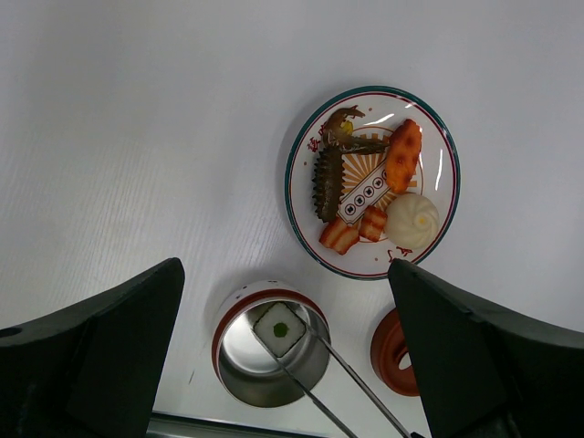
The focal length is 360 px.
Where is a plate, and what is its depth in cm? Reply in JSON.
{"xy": [386, 105], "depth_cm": 36.3}
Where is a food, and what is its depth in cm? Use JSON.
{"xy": [412, 224], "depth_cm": 36.0}
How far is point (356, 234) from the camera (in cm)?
37.6
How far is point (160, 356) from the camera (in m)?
0.123
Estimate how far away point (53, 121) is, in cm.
30.3
